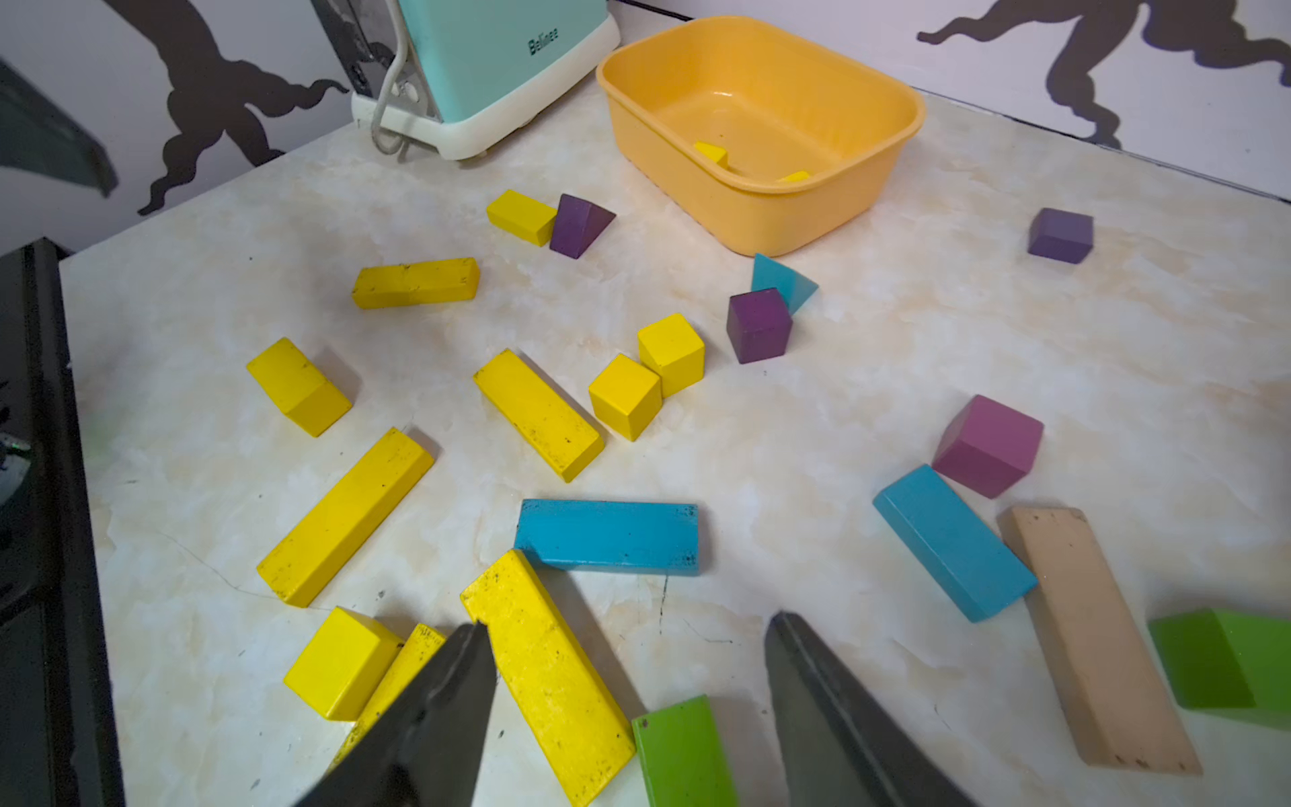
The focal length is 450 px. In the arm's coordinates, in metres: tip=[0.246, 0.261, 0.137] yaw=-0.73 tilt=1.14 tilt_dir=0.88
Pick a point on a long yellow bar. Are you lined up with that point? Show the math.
Long yellow bar: pixel (567, 704)
Where the gripper would land if lowered straight down: (656, 710)
Error right in the picture ~ -0.034 m
Error up in the picture ~ 0.000 m
Picture right, in the arm's axes = (cos(yaw), sin(yaw)) = (cos(-0.73), sin(-0.73)) = (0.745, -0.667)
Picture up, in the arm's axes = (-sin(yaw), cos(yaw)) = (0.667, 0.745)
Move = error right * picture right + error up * picture up = -0.034 * (0.745, -0.667) + 0.000 * (0.667, 0.745) = (-0.025, 0.023) m
New position = tip + move = (0.246, 0.261) + (-0.025, 0.023) = (0.221, 0.284) m
Distance to move = sqrt((-0.025)**2 + 0.023**2) = 0.034 m
Lined up (within 0.02 m)? 0.034 >= 0.02, so no
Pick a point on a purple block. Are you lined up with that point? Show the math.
Purple block: pixel (988, 446)
Where the gripper would land if lowered straight down: (656, 710)
Error right in the picture ~ 0.160 m
Error up in the picture ~ 0.092 m
Picture right, in the arm's axes = (cos(yaw), sin(yaw)) = (cos(-0.73), sin(-0.73)) = (0.745, -0.667)
Picture up, in the arm's axes = (-sin(yaw), cos(yaw)) = (0.667, 0.745)
Move = error right * picture right + error up * picture up = 0.160 * (0.745, -0.667) + 0.092 * (0.667, 0.745) = (0.181, -0.038) m
New position = tip + move = (0.246, 0.261) + (0.181, -0.038) = (0.427, 0.223) m
Distance to move = sqrt(0.181**2 + (-0.038)**2) = 0.185 m
Lined up (within 0.02 m)? 0.185 >= 0.02, so no
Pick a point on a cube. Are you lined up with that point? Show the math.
Cube: pixel (670, 346)
Where the gripper would land if lowered straight down: (656, 710)
Error right in the picture ~ 0.015 m
Error up in the picture ~ 0.161 m
Picture right, in the arm's axes = (cos(yaw), sin(yaw)) = (cos(-0.73), sin(-0.73)) = (0.745, -0.667)
Picture up, in the arm's axes = (-sin(yaw), cos(yaw)) = (0.667, 0.745)
Move = error right * picture right + error up * picture up = 0.015 * (0.745, -0.667) + 0.161 * (0.667, 0.745) = (0.119, 0.110) m
New position = tip + move = (0.246, 0.261) + (0.119, 0.110) = (0.365, 0.371) m
Distance to move = sqrt(0.119**2 + 0.110**2) = 0.162 m
Lined up (within 0.02 m)? 0.162 >= 0.02, so no
